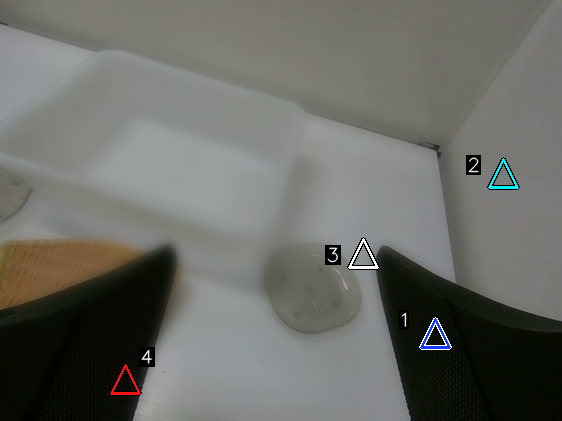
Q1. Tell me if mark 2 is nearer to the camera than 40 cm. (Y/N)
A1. N.

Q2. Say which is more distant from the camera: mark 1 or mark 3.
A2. mark 3

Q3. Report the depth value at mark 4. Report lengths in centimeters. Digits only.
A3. 10.4

